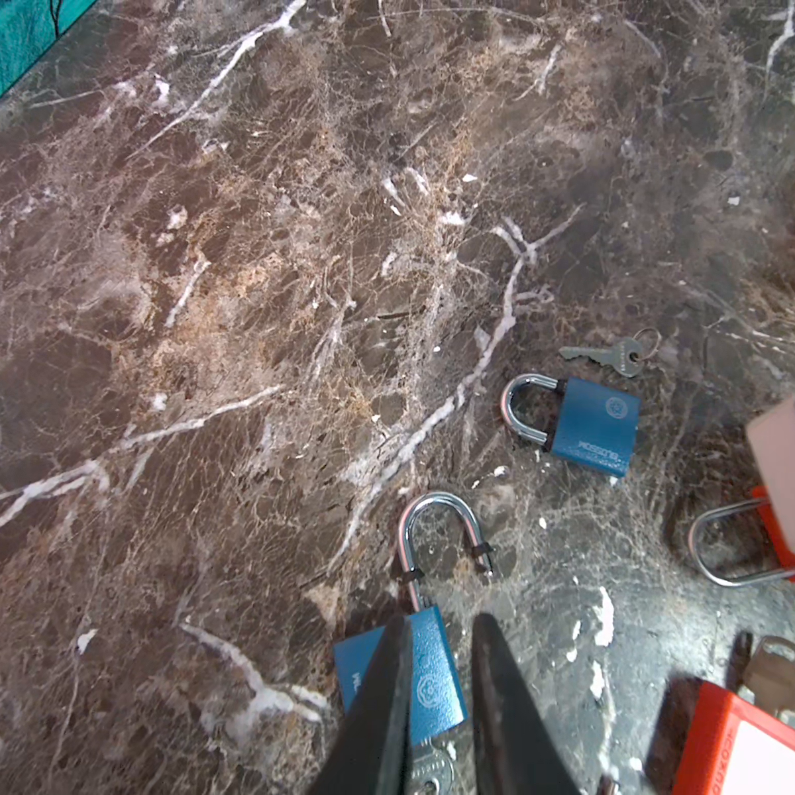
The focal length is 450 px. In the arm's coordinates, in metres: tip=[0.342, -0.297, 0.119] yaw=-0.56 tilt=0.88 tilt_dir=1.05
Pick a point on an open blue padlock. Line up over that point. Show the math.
Open blue padlock: pixel (432, 678)
Going straight down, the gripper lands at: (444, 617)
Error right in the picture ~ -0.005 m
Error up in the picture ~ -0.018 m
Picture right, in the arm's axes = (cos(yaw), sin(yaw)) = (cos(-0.56), sin(-0.56)) = (0.847, -0.531)
Picture up, in the arm's axes = (-sin(yaw), cos(yaw)) = (0.531, 0.847)
Move = error right * picture right + error up * picture up = -0.005 * (0.847, -0.531) + (-0.018) * (0.531, 0.847) = (-0.014, -0.013) m
Target = tip + move = (0.342, -0.297) + (-0.014, -0.013) = (0.328, -0.310) m
Length of the move = sqrt((-0.014)**2 + (-0.013)**2) = 0.019 m
Lined up before the move (within 0.02 m)? 0.019 < 0.02, so yes
